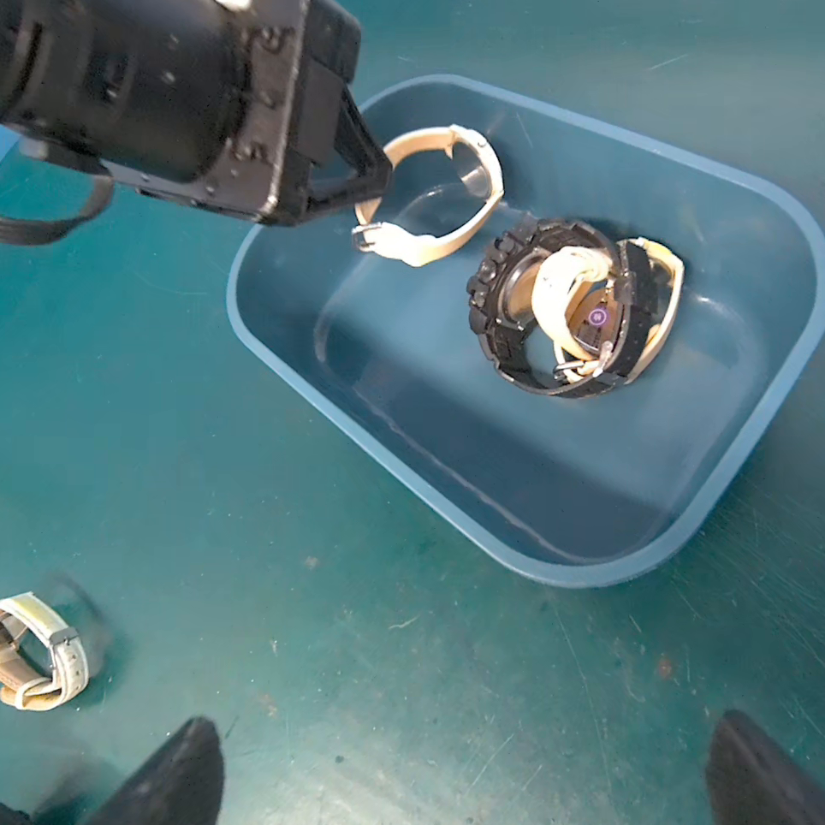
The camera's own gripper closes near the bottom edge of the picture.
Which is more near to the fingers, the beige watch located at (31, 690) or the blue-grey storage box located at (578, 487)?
the blue-grey storage box

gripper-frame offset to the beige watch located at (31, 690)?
left by 8.6 inches; down by 5.9 inches; forward by 5.7 inches

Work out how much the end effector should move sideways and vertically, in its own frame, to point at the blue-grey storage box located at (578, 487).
right by 2.1 inches; down by 1.9 inches

